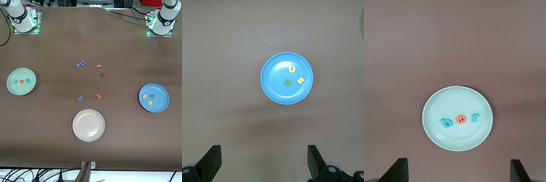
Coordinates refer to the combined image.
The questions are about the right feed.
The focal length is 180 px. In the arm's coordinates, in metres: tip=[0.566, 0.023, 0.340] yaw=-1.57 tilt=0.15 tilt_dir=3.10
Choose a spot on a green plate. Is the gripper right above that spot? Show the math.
Green plate: at (457, 99)
Going straight down, the gripper lands at: (468, 90)
Gap right in the picture ~ -0.030 m
Gap up in the picture ~ -0.028 m
Picture right, in the arm's axes = (cos(yaw), sin(yaw)) = (cos(-1.57), sin(-1.57)) = (0.001, -1.000)
Picture up, in the arm's axes = (-sin(yaw), cos(yaw)) = (1.000, 0.001)
Move = gap right * picture right + gap up * picture up = -0.030 * (0.001, -1.000) + (-0.028) * (1.000, 0.001) = (-0.028, 0.030) m
Target = tip + move = (0.566, 0.023) + (-0.028, 0.030) = (0.538, 0.053) m
Distance to move = sqrt((-0.028)**2 + 0.030**2) = 0.041 m
Lined up (within 0.02 m)? 0.041 >= 0.02, so no
